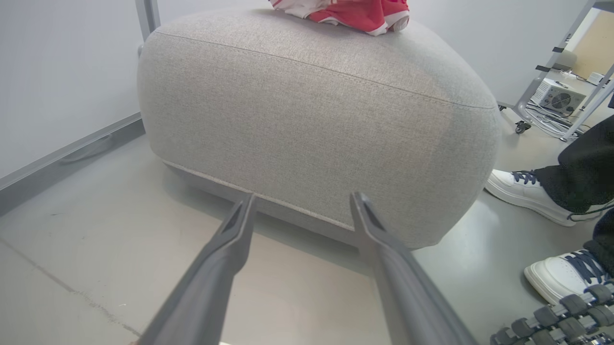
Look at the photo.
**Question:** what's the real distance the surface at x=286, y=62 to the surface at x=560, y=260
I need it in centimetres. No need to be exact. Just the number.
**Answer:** 63

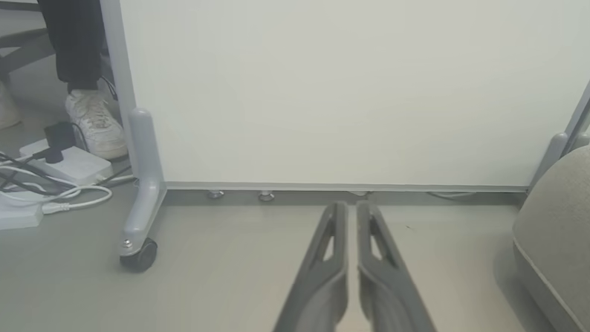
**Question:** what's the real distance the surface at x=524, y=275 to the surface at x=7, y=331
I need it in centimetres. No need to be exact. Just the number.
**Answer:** 82

